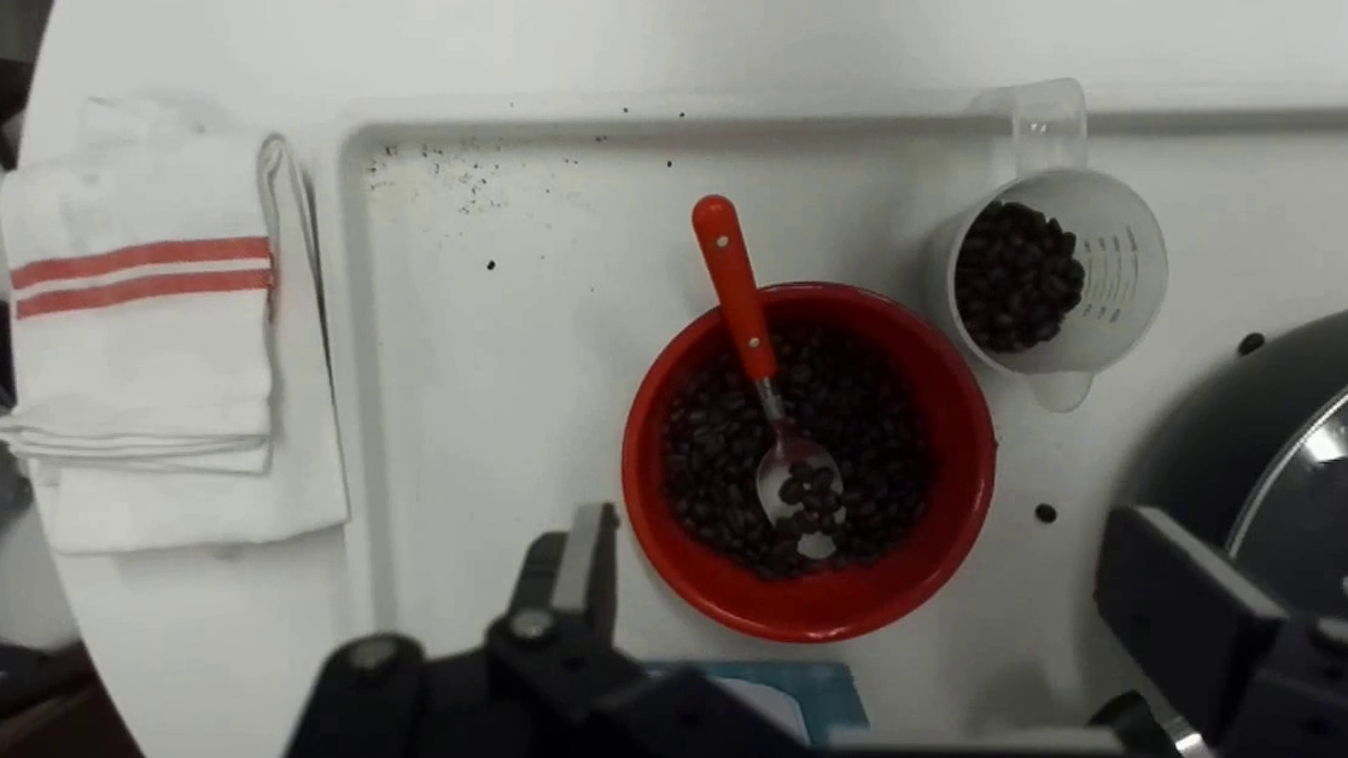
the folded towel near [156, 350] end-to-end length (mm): 209
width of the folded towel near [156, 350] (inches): 6
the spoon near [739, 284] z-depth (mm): 334
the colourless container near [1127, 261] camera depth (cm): 35
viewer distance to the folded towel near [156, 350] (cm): 40
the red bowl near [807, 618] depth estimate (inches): 16
